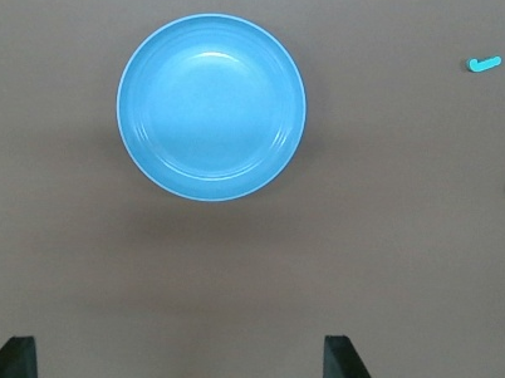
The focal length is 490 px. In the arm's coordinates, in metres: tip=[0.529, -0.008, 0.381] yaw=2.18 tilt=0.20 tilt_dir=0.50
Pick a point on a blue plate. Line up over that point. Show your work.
Blue plate: pixel (211, 107)
Where the gripper would land: (209, 120)
Gap right in the picture ≈ 0.002 m
Gap up in the picture ≈ 0.013 m
Picture right, in the arm's axes = (cos(yaw), sin(yaw)) = (cos(2.18), sin(2.18)) = (-0.572, 0.820)
Picture up, in the arm's axes = (-sin(yaw), cos(yaw)) = (-0.820, -0.572)
Move = gap right * picture right + gap up * picture up = 0.002 * (-0.572, 0.820) + 0.013 * (-0.820, -0.572) = (-0.012, -0.006) m
New position = tip + move = (0.529, -0.008) + (-0.012, -0.006) = (0.517, -0.014) m
Length of the move = sqrt((-0.012)^2 + (-0.006)^2) = 0.013 m
Lined up already (within 0.02 m)? 0.013 < 0.02, so yes
